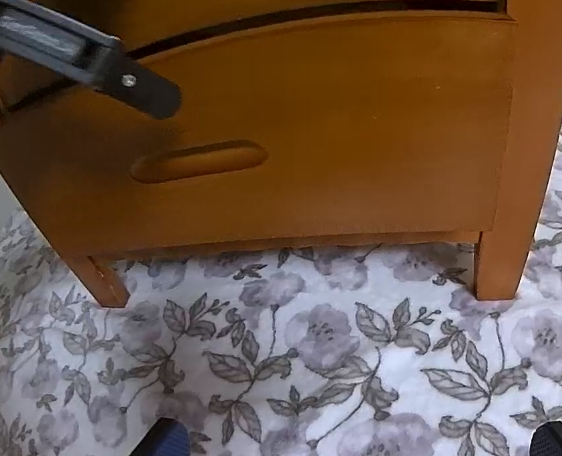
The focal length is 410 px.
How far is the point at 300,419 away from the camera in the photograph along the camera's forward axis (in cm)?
31.7

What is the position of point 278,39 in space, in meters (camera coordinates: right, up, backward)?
(-0.005, 0.112, -0.227)

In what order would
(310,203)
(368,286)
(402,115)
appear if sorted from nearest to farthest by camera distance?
1. (402,115)
2. (310,203)
3. (368,286)

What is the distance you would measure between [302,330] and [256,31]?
0.27 meters

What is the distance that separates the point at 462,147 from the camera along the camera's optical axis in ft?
0.83

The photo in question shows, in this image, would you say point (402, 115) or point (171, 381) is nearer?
point (402, 115)

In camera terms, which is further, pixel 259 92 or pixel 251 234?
pixel 251 234

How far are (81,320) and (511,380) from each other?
1.566 ft

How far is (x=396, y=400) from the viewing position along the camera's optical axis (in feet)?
1.00

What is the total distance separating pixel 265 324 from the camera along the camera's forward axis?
39.5 cm

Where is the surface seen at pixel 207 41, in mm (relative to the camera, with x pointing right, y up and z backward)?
(-49, 118, -238)

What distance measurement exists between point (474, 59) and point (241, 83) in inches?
5.57

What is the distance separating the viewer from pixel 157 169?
0.31 metres

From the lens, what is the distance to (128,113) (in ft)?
0.89

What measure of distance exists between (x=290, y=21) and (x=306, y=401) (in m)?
0.29

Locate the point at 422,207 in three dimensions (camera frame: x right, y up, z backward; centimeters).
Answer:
(10.4, 1.7, -29.5)

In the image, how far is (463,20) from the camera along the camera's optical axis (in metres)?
0.20

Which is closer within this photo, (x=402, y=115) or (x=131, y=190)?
(x=402, y=115)

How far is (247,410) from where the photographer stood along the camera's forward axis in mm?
334

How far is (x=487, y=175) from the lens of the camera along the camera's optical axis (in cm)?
26.3

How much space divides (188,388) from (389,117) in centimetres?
29.3

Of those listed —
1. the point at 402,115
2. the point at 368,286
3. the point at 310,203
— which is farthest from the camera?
the point at 368,286

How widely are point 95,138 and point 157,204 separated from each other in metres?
0.08
